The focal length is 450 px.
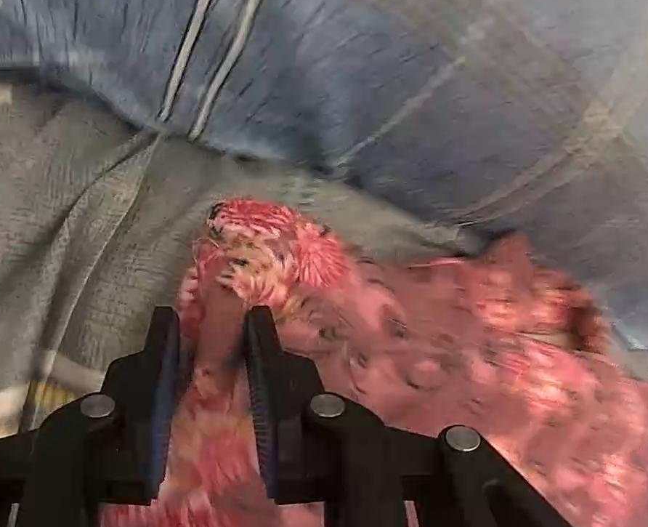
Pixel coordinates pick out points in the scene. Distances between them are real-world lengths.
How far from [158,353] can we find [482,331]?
149 mm

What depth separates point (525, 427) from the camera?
7.05 inches

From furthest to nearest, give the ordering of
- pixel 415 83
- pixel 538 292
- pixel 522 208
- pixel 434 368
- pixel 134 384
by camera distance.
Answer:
pixel 538 292
pixel 522 208
pixel 434 368
pixel 415 83
pixel 134 384

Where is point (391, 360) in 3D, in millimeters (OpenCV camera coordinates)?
(24, 33, 149)

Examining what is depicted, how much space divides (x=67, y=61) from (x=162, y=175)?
0.179 feet

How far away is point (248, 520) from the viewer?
0.365 feet

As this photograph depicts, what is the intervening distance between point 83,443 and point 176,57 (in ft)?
0.374

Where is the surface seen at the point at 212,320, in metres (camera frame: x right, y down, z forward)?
(-0.029, 0.015, 0.115)

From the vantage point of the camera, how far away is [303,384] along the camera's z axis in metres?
0.092

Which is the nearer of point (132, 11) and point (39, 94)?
point (132, 11)

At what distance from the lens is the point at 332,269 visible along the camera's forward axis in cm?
14.7

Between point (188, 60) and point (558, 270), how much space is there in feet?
0.755

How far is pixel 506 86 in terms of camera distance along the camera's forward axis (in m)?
0.135

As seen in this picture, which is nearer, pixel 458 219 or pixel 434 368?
pixel 434 368

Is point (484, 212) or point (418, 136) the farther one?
point (484, 212)

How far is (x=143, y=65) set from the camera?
12.5 cm

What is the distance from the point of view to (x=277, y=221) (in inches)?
5.42

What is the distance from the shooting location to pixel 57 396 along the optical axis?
106 mm

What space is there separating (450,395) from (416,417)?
0.066 ft

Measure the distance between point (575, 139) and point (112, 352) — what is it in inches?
7.31

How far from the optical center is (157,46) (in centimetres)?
11.8

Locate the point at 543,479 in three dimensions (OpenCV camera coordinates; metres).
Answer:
(0.110, 0.103, 0.177)

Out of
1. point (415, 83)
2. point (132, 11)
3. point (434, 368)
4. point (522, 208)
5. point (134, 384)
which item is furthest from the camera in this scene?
point (522, 208)
